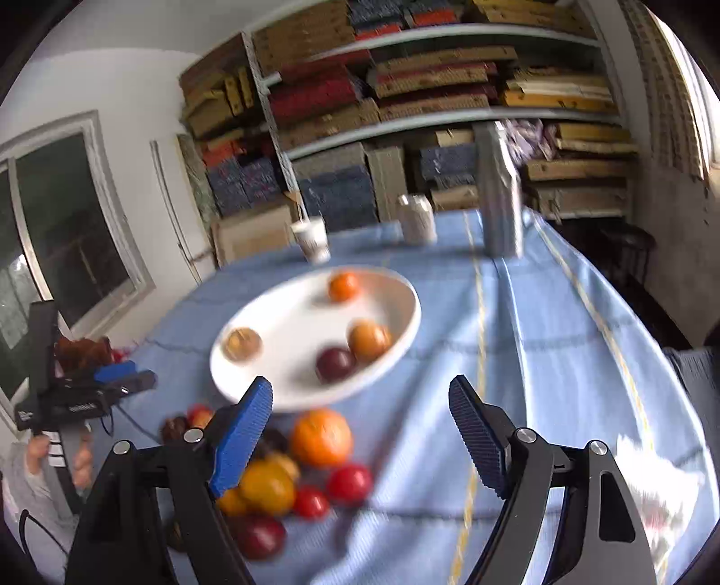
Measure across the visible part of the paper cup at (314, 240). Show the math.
Physical span ~ 6.0 cm
Opposite edges: (299, 245), (326, 237)
Apparent span = sqrt((326 - 299)**2 + (245 - 237)**2) = 28 px
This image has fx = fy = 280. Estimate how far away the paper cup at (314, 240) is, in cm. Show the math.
Distance from the camera = focal length * physical span / apparent span = 280 * 6.0 / 28 = 60.0 cm
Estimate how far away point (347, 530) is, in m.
0.137
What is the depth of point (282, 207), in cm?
137.3
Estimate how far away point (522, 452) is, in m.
0.064
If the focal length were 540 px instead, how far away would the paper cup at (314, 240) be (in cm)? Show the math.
Distance from the camera = focal length * physical span / apparent span = 540 * 6.0 / 28 = 115.7 cm
